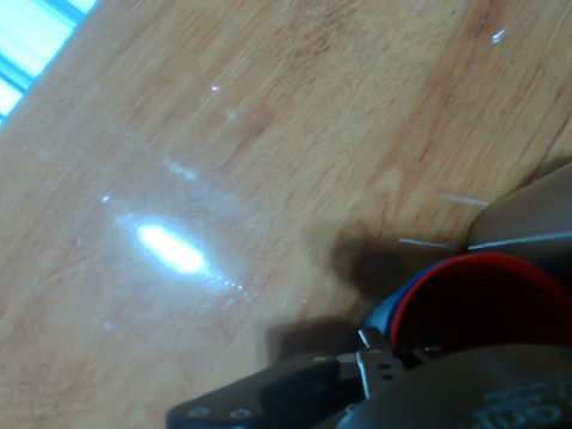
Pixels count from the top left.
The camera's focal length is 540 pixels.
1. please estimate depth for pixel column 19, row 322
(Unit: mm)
The camera is 284 mm from pixel column 19, row 322.
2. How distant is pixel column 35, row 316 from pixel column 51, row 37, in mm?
Somewhere around 149 mm.
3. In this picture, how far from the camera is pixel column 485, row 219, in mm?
Close to 280 mm.
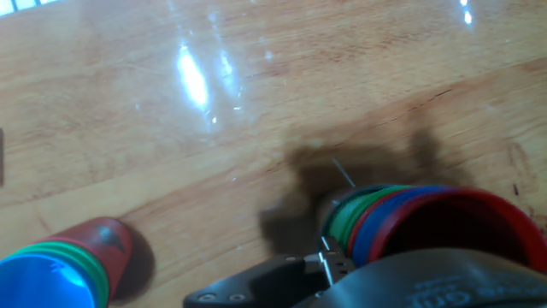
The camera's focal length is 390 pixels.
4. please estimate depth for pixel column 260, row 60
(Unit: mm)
The camera is 368 mm from pixel column 260, row 60.
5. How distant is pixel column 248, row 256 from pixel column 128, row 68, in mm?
Somewhere around 213 mm.
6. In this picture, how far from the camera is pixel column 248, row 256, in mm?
Close to 388 mm.
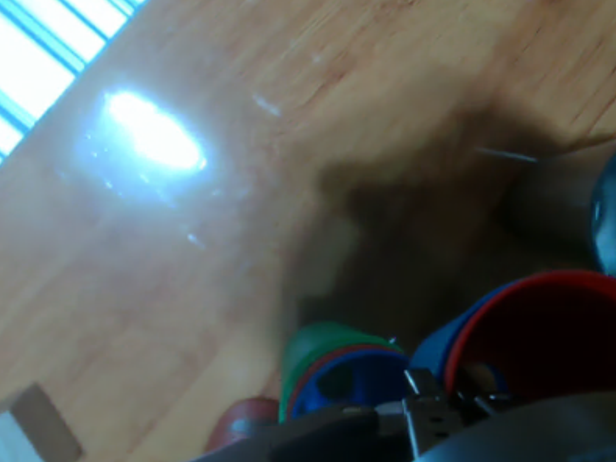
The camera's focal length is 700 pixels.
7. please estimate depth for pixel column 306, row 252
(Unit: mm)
The camera is 430 mm from pixel column 306, row 252.
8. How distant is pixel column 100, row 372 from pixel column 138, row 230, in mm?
Somewhere around 87 mm.
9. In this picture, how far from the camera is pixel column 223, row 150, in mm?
Close to 419 mm.
